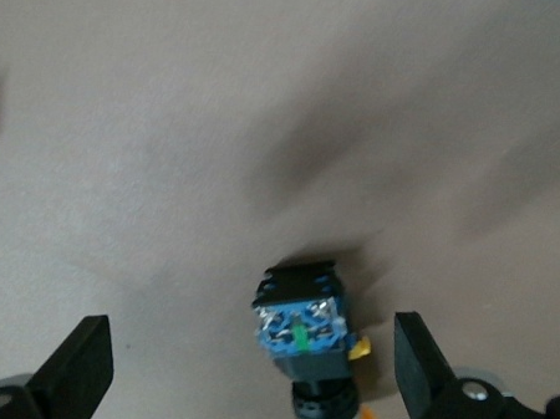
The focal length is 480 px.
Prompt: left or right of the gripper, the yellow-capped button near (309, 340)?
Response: right

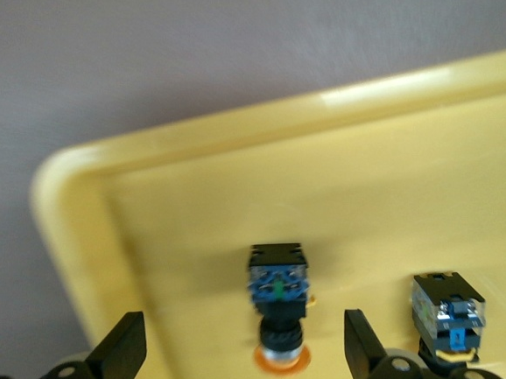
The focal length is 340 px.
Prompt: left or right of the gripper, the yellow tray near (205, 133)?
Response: left

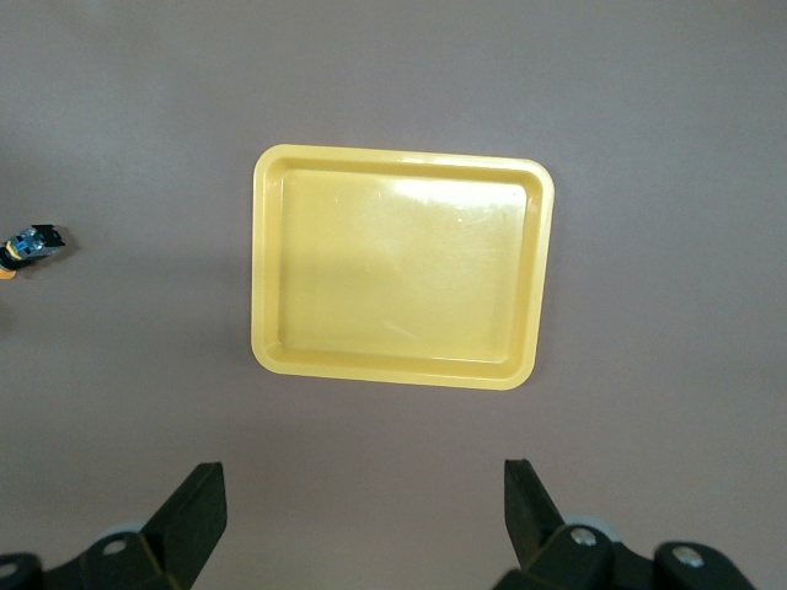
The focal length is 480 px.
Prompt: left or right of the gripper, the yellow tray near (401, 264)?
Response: right

